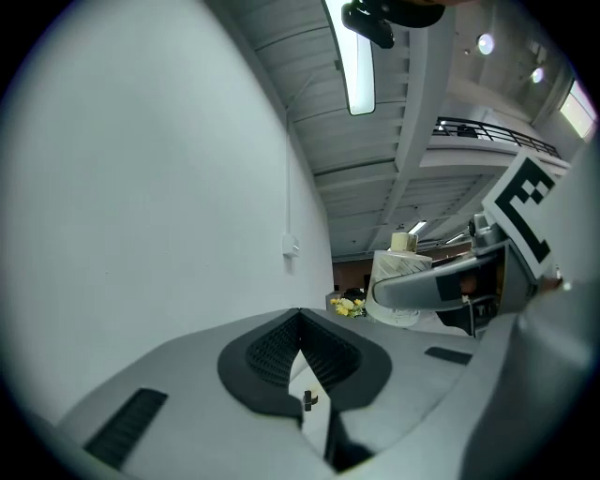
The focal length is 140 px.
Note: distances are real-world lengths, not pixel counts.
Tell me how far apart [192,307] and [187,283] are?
4.4 centimetres

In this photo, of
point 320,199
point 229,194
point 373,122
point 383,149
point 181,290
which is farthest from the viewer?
point 320,199

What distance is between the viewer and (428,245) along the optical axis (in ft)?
13.981

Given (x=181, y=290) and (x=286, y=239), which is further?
(x=286, y=239)

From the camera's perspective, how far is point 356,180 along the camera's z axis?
167.6cm

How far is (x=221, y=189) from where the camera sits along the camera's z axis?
0.300m

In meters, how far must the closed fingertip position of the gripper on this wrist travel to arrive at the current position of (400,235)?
0.125

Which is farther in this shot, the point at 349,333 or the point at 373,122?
the point at 373,122

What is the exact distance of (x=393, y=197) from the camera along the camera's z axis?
2126 mm

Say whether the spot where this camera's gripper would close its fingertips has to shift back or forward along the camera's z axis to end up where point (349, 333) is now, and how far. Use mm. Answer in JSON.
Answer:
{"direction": "back", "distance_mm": 50}

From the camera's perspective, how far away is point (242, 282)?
0.330 metres

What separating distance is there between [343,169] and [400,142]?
0.781 metres

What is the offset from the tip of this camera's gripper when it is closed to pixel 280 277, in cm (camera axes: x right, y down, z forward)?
(-7.8, 9.6, 42.6)

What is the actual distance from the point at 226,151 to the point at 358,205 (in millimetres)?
2762

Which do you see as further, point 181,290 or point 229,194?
point 229,194

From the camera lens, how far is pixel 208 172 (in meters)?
0.263

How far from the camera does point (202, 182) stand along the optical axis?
246 millimetres

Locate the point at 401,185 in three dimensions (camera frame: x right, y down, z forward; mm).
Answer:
(1489, -790, 1717)

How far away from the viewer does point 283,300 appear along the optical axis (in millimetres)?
528

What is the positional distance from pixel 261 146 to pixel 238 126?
14.3cm

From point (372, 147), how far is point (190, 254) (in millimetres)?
1929

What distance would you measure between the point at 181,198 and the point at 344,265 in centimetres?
607.5

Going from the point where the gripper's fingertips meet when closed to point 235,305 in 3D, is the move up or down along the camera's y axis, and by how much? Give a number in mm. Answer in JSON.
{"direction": "down", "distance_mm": 99}

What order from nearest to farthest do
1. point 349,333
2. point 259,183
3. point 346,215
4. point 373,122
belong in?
point 349,333
point 259,183
point 373,122
point 346,215

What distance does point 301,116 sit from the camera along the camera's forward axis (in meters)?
1.068

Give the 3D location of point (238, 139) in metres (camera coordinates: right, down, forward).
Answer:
(-0.187, -0.312, 0.366)

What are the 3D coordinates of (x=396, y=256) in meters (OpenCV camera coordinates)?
(0.100, 0.017, 0.128)
